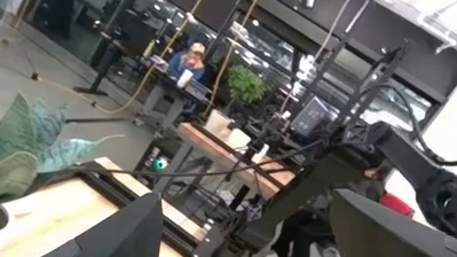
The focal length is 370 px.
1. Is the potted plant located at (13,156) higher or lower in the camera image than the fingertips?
higher
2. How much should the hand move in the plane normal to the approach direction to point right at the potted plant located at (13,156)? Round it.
left: 20 cm, down: 8 cm
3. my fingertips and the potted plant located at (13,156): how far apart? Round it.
31 cm
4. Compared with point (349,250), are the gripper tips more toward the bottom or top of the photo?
top
